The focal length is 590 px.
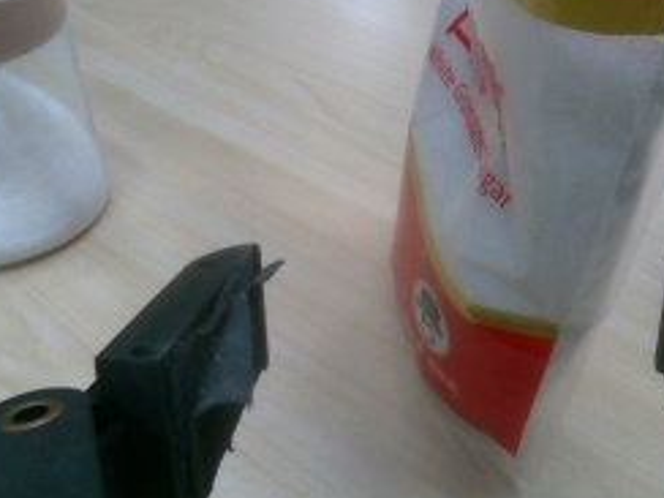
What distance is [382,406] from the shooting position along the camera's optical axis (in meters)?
0.190

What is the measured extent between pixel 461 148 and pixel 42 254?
0.166 metres

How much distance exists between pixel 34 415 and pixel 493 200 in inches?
3.82

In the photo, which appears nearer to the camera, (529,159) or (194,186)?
(529,159)

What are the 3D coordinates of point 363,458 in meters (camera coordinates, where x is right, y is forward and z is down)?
(0.010, 0.177, 0.062)

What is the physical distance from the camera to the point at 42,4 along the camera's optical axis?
189 millimetres

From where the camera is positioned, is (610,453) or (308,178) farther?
(308,178)

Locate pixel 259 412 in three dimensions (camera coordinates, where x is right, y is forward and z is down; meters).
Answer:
(-0.022, 0.188, 0.050)

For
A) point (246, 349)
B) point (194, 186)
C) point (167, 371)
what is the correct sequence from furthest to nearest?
point (194, 186) > point (246, 349) > point (167, 371)

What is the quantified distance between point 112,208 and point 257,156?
0.223 feet

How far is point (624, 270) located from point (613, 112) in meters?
0.045

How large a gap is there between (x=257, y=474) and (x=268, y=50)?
0.270m

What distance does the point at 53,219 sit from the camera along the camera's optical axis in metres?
0.226

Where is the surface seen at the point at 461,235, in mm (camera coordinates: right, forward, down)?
(32, 142, -3)

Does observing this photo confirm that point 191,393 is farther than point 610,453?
No

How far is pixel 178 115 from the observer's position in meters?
0.308

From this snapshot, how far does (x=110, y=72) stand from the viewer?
0.339 m

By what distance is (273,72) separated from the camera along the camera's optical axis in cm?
34.7

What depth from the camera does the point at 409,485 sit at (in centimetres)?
17.1

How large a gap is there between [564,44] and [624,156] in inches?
0.86

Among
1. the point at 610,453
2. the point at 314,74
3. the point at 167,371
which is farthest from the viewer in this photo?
the point at 314,74

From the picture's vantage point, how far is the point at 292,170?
10.97 inches

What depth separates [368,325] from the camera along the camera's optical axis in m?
0.213
